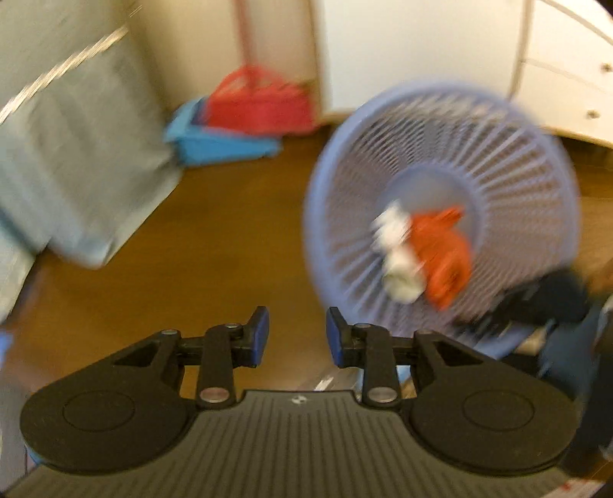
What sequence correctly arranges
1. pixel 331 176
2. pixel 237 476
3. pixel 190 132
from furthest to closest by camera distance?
1. pixel 190 132
2. pixel 331 176
3. pixel 237 476

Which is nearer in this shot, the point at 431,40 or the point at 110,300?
the point at 431,40

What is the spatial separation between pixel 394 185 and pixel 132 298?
43.5 centimetres

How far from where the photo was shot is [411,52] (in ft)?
1.134

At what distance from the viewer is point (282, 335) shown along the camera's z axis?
0.349 m

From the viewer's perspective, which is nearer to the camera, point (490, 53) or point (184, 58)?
point (490, 53)

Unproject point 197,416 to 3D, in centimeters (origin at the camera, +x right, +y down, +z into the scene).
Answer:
(-2.2, 3.4, 5.0)

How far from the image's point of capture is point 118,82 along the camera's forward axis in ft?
1.156

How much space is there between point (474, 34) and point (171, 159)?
2.093 ft

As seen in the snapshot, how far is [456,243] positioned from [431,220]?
0.053 m

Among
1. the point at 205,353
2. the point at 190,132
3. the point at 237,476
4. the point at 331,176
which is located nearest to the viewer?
the point at 237,476

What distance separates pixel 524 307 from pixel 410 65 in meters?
0.402

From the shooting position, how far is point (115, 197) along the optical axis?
0.453 meters

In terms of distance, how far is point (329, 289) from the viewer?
17.8 cm

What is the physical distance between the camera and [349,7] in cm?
29.2

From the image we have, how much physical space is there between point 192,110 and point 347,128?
533 mm

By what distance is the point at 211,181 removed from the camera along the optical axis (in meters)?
0.564

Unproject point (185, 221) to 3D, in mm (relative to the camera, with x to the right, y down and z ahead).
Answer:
(-217, -57, 503)

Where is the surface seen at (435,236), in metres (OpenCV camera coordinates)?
(0.152, -0.017, 0.300)

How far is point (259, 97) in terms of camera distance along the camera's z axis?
549 millimetres

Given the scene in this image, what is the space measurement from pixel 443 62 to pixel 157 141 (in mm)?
550

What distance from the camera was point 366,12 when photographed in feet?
0.974
